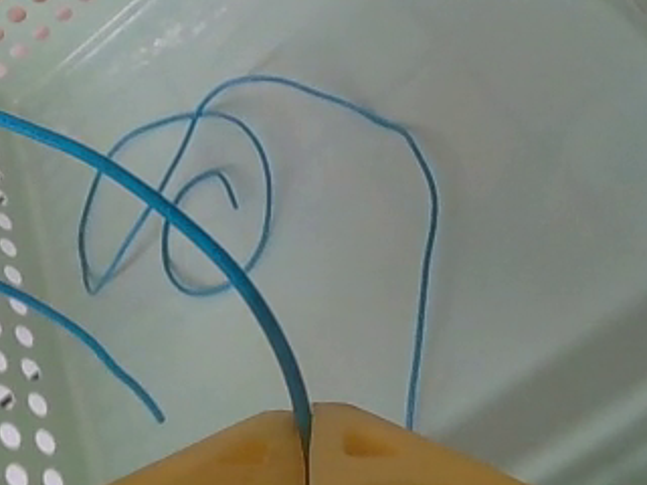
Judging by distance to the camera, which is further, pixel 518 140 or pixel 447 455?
pixel 518 140

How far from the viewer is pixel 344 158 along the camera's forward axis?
0.926 feet

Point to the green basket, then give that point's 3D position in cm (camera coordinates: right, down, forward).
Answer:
[617,31], at (9.2, -6.6, 24.8)

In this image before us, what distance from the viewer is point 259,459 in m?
0.08

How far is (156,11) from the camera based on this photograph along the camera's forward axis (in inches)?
14.32

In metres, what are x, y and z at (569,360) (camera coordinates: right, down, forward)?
(0.066, 0.031, 0.223)

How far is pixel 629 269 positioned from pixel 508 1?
10.4cm

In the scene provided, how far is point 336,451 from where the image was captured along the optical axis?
81mm

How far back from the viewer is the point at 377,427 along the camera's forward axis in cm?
8.6

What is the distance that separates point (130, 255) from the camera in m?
0.32

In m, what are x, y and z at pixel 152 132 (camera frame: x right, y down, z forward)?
(-0.073, -0.047, 0.335)

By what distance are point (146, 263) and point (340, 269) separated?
8.6 cm

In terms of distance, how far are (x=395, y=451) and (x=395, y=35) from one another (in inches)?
9.12

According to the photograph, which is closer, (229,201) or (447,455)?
(447,455)

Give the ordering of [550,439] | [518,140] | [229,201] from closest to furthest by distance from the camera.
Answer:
[550,439] < [518,140] < [229,201]

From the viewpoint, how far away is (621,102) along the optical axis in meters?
0.24

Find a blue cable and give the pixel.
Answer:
(282,354)

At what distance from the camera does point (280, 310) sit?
0.27 m

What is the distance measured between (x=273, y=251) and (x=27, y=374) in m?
0.10
